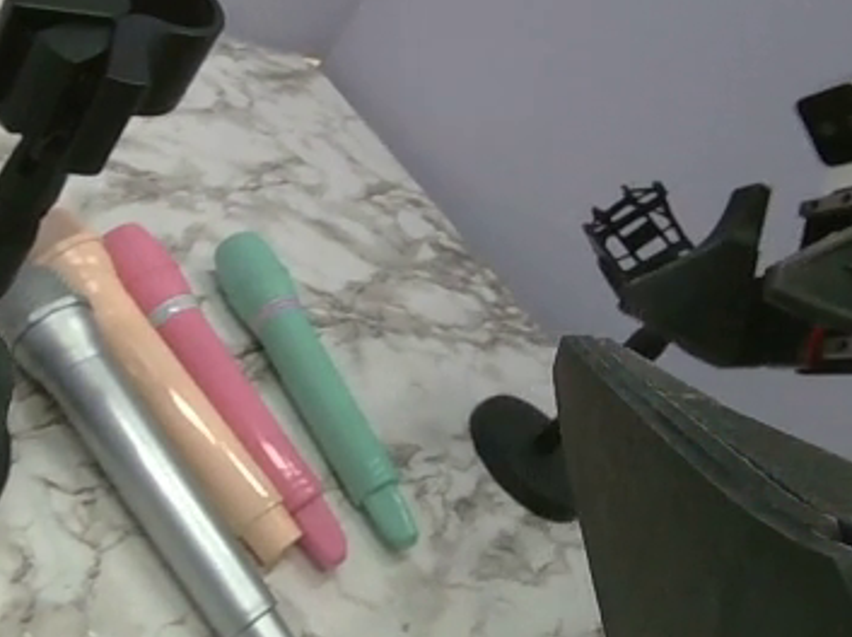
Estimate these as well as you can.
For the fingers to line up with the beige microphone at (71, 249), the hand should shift 13.6 centimeters to the left.
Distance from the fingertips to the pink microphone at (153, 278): 42.4 centimeters.
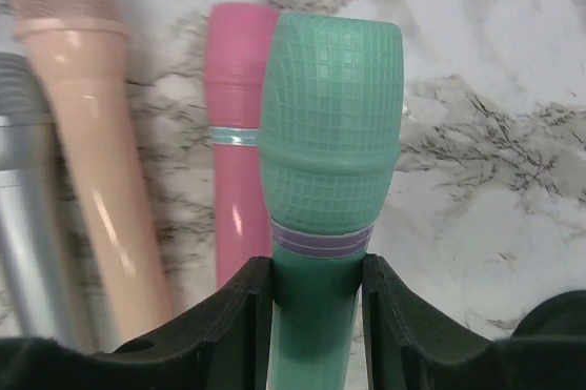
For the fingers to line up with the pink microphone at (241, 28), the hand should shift 3.9 centimeters to the left.
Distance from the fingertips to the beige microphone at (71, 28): 16.1 centimeters.
